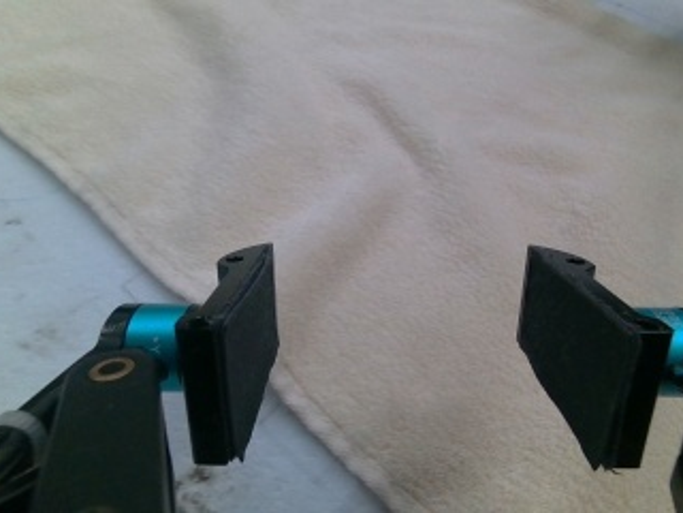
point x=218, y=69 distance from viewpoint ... 24.7 cm.
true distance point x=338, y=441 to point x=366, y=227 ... 8.6 cm.
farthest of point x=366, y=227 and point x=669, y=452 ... Point x=366, y=227.
